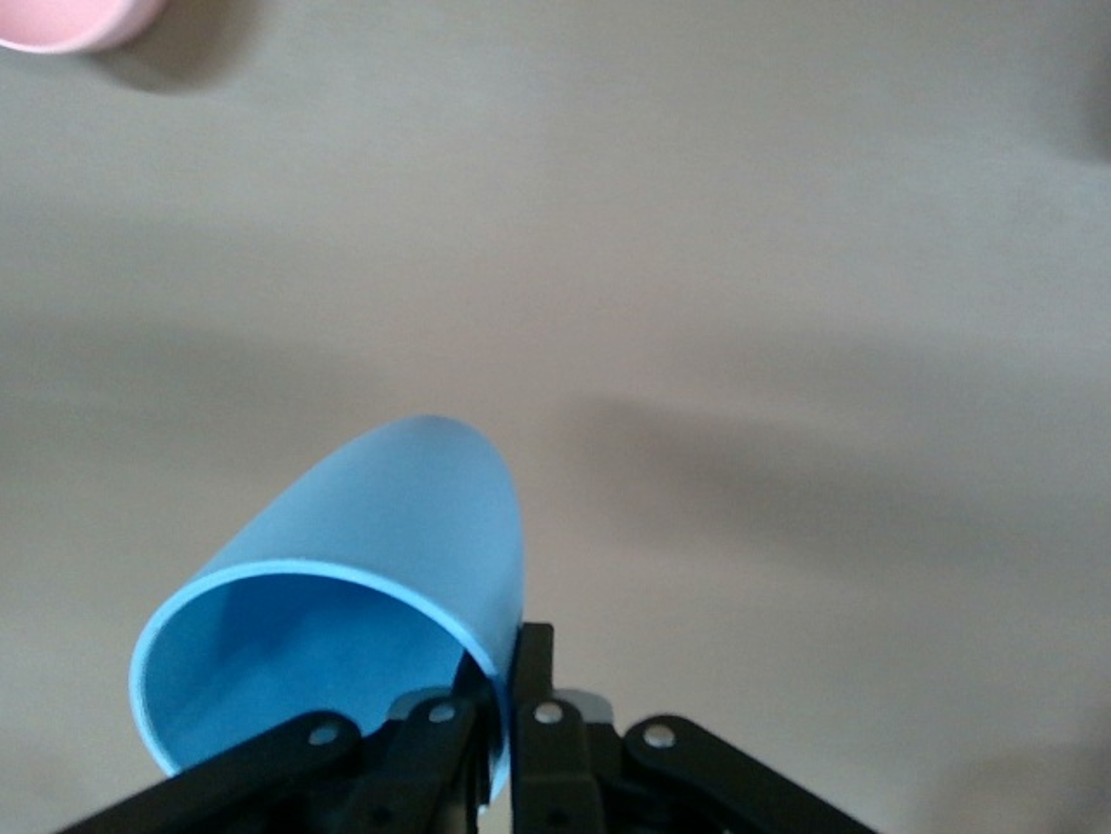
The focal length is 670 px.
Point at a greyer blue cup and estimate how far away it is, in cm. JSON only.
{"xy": [344, 603], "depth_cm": 20.3}
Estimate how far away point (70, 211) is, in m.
0.41
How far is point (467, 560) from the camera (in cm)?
14.4
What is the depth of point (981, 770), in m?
0.49
